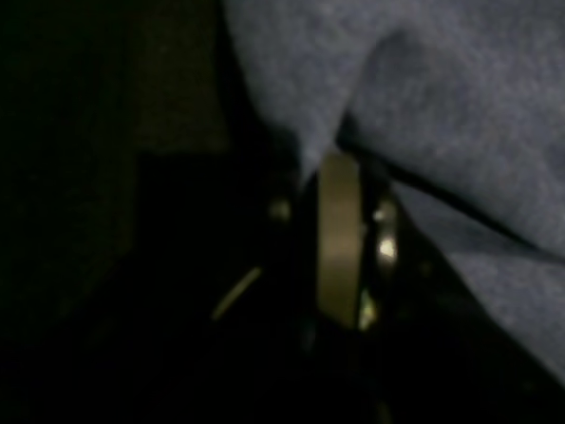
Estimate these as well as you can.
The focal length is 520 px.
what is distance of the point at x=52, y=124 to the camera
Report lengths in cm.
It's about 20.8 cm away.
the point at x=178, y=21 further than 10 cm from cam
yes
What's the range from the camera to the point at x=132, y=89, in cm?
I'd say 20.3 cm.
